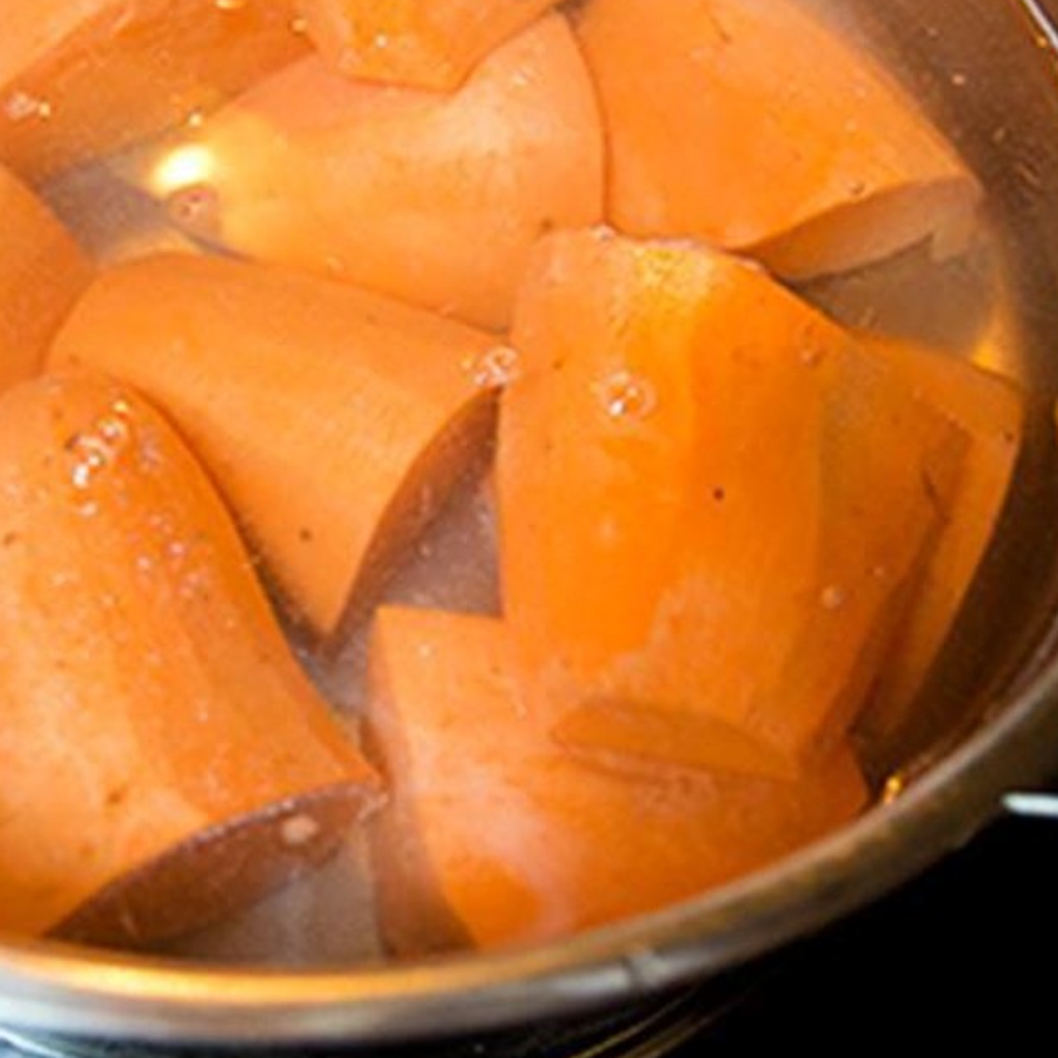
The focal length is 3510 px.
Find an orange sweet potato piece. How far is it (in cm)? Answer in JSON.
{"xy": [123, 682], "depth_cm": 46.1}
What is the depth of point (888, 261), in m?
0.53
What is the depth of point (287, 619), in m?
0.49
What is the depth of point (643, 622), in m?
0.47
